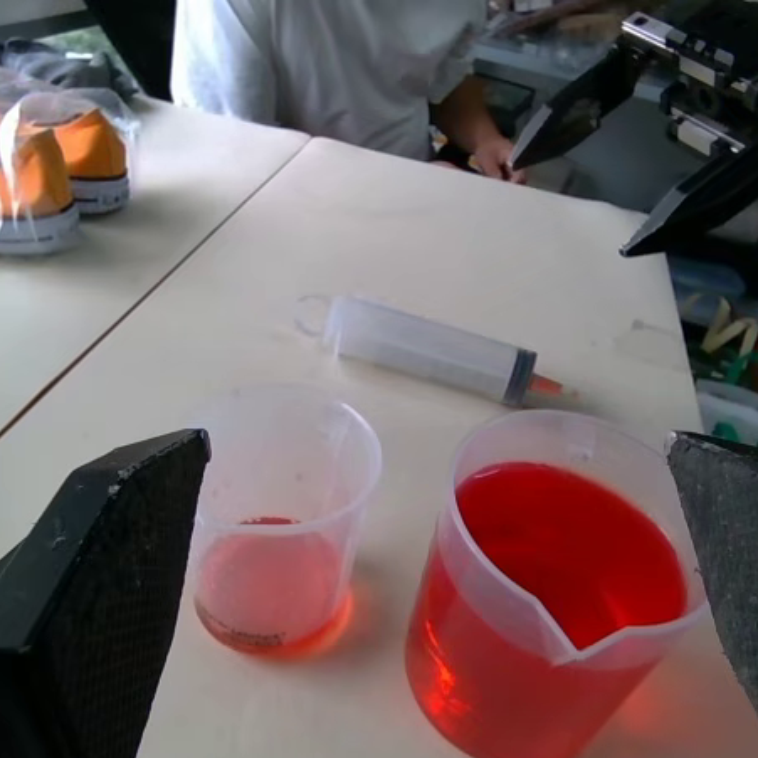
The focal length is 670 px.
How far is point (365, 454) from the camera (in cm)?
25.6
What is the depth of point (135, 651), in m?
0.073
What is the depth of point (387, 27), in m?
0.894
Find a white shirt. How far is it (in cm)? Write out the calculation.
Location: (350, 71)
Endpoints: (172, 79), (461, 79)
Size in the image = 461 − 172 = 289 px
Physical size ≈ 42.4 cm
Depth = focal length × physical size ÷ size in the image = 670 × 42.4 ÷ 289 = 98.3 cm
